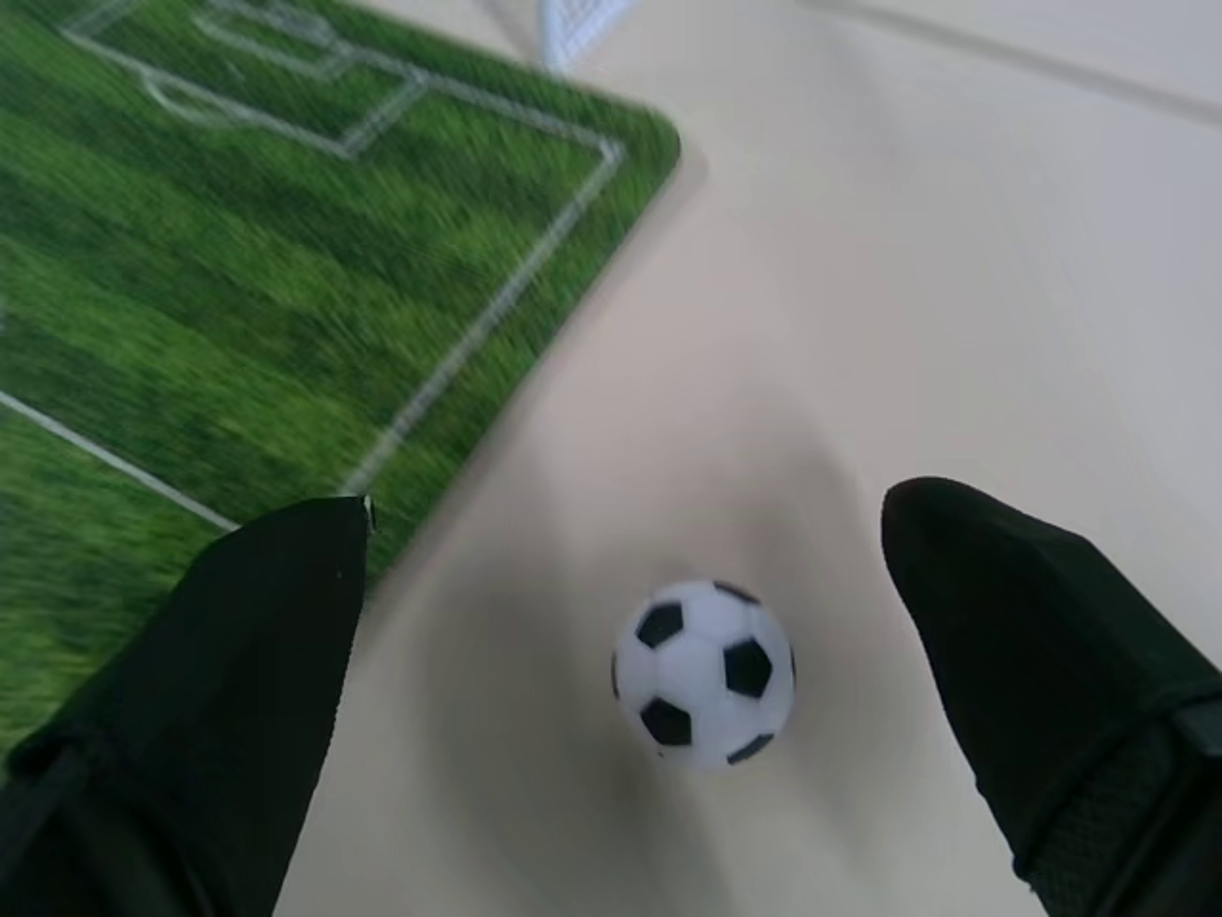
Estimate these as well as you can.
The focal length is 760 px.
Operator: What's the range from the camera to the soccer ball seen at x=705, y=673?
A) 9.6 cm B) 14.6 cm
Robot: A
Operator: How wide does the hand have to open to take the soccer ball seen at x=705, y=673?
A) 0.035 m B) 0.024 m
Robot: B
